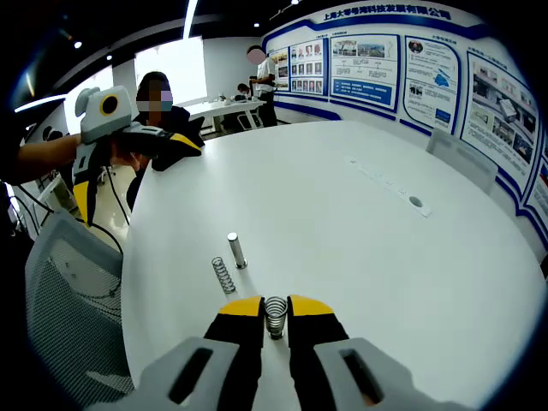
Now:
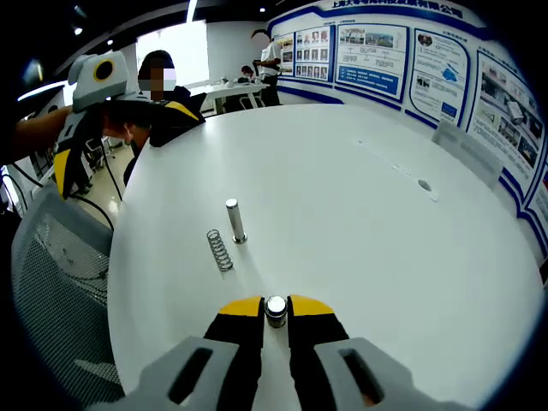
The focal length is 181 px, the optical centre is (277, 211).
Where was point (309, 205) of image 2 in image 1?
[303, 231]
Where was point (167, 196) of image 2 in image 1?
[172, 223]
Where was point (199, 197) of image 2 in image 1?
[203, 225]
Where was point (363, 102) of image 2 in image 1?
[358, 114]
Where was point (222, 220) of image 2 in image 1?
[224, 247]
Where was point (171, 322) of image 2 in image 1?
[183, 337]
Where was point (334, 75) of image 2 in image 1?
[329, 89]
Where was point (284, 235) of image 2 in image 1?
[280, 261]
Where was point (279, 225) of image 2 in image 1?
[276, 251]
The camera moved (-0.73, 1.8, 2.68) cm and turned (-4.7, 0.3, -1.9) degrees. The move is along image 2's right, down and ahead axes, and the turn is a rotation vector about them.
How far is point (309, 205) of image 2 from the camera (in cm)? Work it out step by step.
Match in image 1: (303, 231)
Lens distortion: small
Corrected for the turn = (303, 231) rotated by (4.7, -0.3, 1.9) degrees = (301, 217)
Parallax in y = 217 - 205 = 12 px
Pixels from centre = 217 - 211 = 6 px
Depth = (focal length * move down - pixels from centre * move ahead) / parallax = (181 * 1.8 - 6 * 2.68) / 12 = (325.8 - 16.08) / 12 = 309.72 / 12 = 25.8 cm
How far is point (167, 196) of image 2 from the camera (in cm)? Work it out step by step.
Match in image 1: (172, 223)
Lens distortion: too large to triangulate
Depth by eye: about 27.0 cm
